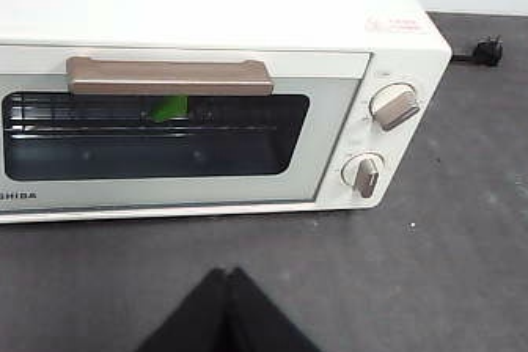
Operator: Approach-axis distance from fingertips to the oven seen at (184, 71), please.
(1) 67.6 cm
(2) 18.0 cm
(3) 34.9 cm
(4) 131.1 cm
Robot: (3) 34.9 cm
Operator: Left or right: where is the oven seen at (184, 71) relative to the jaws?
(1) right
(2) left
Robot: (2) left
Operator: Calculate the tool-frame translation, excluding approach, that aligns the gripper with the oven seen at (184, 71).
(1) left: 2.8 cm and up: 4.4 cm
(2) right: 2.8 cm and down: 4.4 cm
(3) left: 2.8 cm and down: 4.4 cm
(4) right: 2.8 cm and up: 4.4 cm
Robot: (3) left: 2.8 cm and down: 4.4 cm
